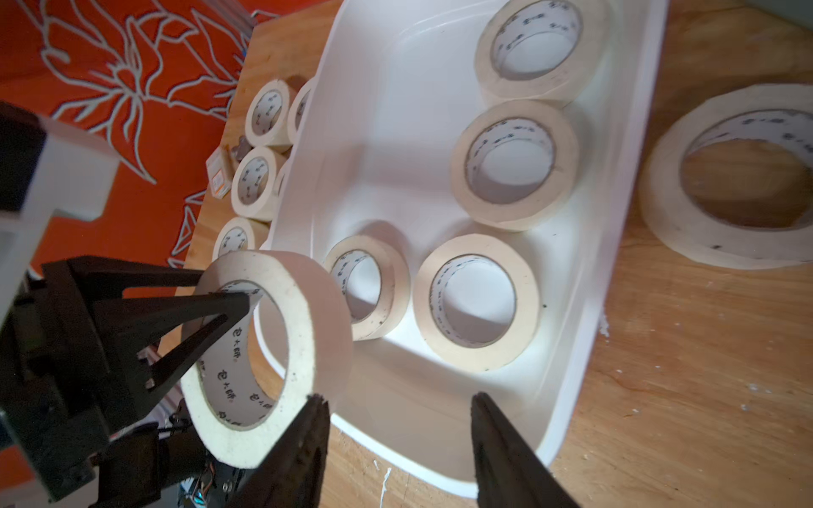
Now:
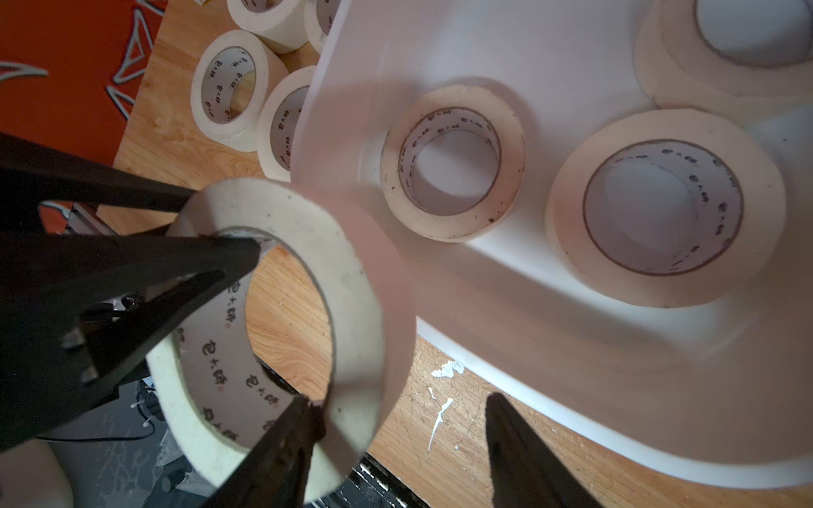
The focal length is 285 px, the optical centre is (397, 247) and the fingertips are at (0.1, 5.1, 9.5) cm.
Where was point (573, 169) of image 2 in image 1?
[421, 281]
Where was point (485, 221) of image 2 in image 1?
[377, 324]
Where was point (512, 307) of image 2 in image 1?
[414, 383]
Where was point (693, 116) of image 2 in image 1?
[478, 237]
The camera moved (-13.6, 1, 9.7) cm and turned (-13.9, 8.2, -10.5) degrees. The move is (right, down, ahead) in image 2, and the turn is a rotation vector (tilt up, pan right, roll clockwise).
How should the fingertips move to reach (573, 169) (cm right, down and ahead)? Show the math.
In image 1: (421, 281)
Lens distortion: small
Without the rotation = (421, 281) rotated by (13.9, -8.2, 10.5) degrees = (380, 212)
Parallax in x = 380 − 573 = -193 px
Pixels from centre = 380 − 397 = -17 px
Depth = (focal length × move right − pixels from centre × move ahead) / parallax = (285 × (-13.6) − (-17) × 9.7) / (-193) = (-3876 − (-164.9)) / (-193) = -3711.1 / (-193) = 19.2 cm
Right of the camera ≈ 11.8 cm
Down from the camera ≈ -5.0 cm
Offset = (right, down, depth) − fingertips = (11.8, -5.0, 19.2) − (0.1, 5.1, 9.5) = (11.7, -10.1, 9.7) cm
Is that point where the fingertips would close? no
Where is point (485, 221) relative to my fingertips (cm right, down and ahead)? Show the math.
In image 1: (377, 324)
Lens distortion: small
Without the rotation = (377, 324) rotated by (13.9, -8.2, 10.5) degrees = (329, 246)
Parallax in x = 329 − 485 = -156 px
Pixels from centre = 329 − 397 = -68 px
Depth = (focal length × move right − pixels from centre × move ahead) / parallax = (285 × (-13.6) − (-68) × 9.7) / (-156) = (-3876 − (-659.6)) / (-156) = -3216.4 / (-156) = 20.6 cm
Right of the camera = (x − centre x) × depth / focal length = (485 − 397) × 20.6 / 285 = 6.4 cm
Down from the camera = (y − centre y) × depth / focal length = (221 − 247) × 20.6 / 285 = -1.9 cm
Offset = (right, down, depth) − fingertips = (6.4, -1.9, 20.6) − (0.1, 5.1, 9.5) = (6.3, -7.0, 11.1) cm
Is that point where the fingertips would close? no
